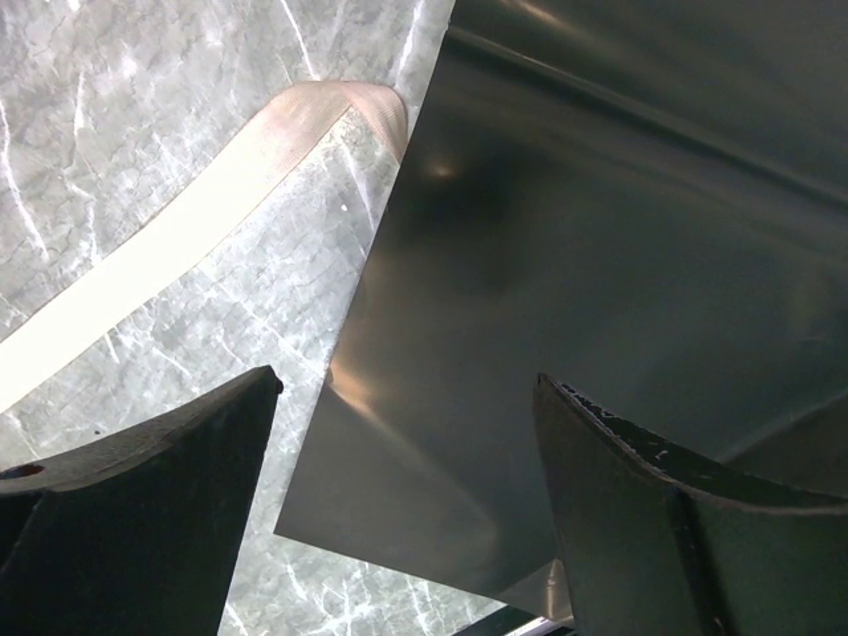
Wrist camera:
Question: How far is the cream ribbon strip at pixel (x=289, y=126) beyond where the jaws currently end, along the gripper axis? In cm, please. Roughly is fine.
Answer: 12 centimetres more.

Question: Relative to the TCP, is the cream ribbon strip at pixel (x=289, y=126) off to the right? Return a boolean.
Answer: False

